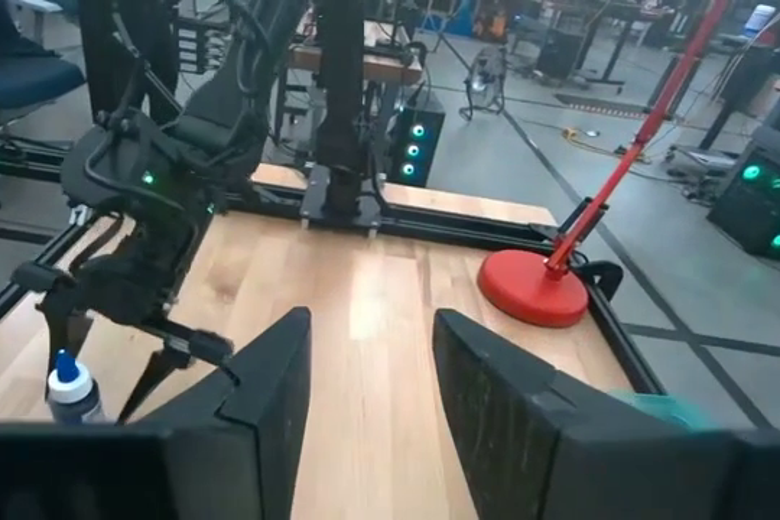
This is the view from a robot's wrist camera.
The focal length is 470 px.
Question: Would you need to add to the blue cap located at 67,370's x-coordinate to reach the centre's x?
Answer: yes

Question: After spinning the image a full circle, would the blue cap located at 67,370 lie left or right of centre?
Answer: left

